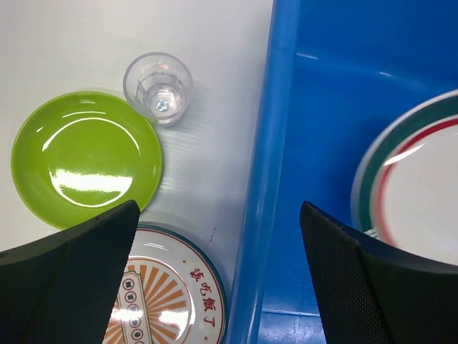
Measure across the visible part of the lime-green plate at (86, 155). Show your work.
Actual size ≈ 15.1 cm
Edge pixels: (12, 174), (158, 138)
Size in pixels = sqrt((158 - 12)^2 + (174 - 138)^2) = 150 px
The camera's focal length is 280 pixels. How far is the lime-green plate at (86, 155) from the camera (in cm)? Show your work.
Depth = focal length * actual size / size in pixels = 280 * 15.1 / 150 = 28.2 cm
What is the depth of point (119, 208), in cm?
12.7
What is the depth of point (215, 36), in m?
0.341
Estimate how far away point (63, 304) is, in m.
0.082
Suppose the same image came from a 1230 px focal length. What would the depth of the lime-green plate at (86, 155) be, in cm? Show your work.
Depth = focal length * actual size / size in pixels = 1230 * 15.1 / 150 = 123.8 cm
